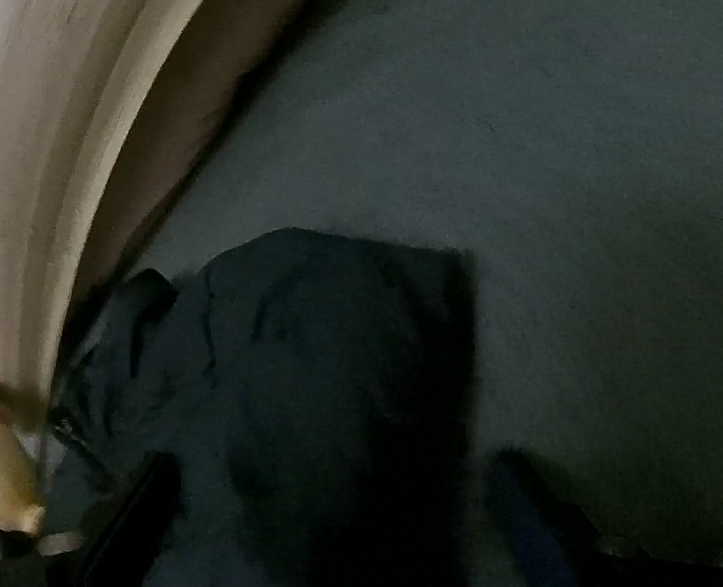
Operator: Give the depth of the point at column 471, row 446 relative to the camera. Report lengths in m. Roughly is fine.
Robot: Close to 0.12 m.
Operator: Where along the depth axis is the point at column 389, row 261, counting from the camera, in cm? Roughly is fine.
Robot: Somewhere near 16 cm.
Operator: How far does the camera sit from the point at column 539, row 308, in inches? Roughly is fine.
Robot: Its depth is about 5 in.
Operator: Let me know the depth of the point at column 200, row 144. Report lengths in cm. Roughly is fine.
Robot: Close to 42 cm.
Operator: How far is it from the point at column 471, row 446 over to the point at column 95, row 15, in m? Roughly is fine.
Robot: ~0.38 m
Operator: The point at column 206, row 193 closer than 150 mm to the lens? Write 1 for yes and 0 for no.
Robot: 0
